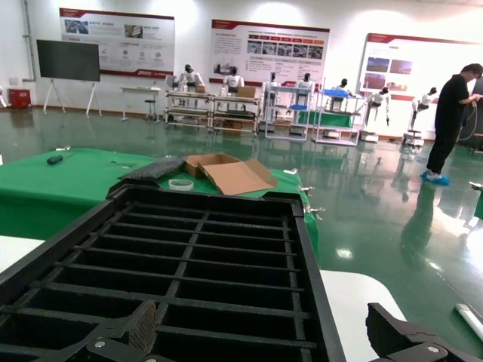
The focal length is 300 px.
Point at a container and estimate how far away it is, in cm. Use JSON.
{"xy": [210, 256], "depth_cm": 41.1}
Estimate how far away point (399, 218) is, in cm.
310.2
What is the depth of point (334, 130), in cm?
651.1
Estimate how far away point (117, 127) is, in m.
5.878
